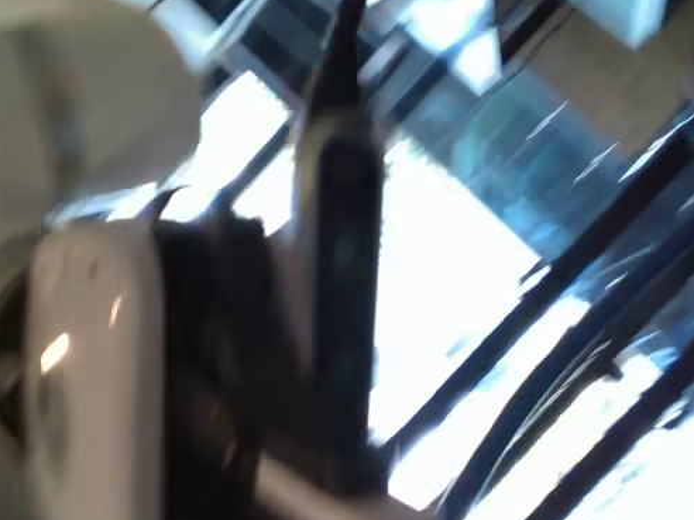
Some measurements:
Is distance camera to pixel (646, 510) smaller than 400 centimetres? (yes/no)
Yes.
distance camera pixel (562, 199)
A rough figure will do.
266 centimetres.
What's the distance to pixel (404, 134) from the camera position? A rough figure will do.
268 centimetres.
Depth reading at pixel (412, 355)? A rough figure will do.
269 centimetres.
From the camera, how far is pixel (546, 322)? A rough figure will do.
244 centimetres.
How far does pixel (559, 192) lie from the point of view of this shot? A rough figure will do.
266 centimetres.
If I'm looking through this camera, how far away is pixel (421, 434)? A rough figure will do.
247 centimetres.
